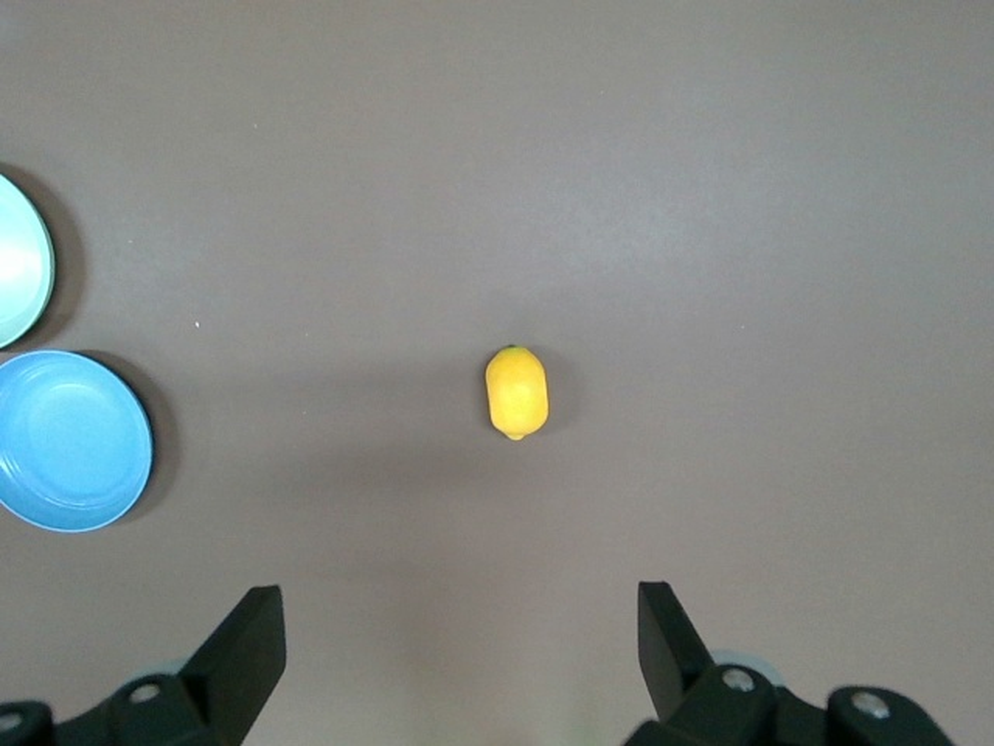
In the pointing direction, the distance still to close between the jaws and the lemon is 39.0cm.
The side offset from the fingertips to the lemon works out to 2.9cm right.
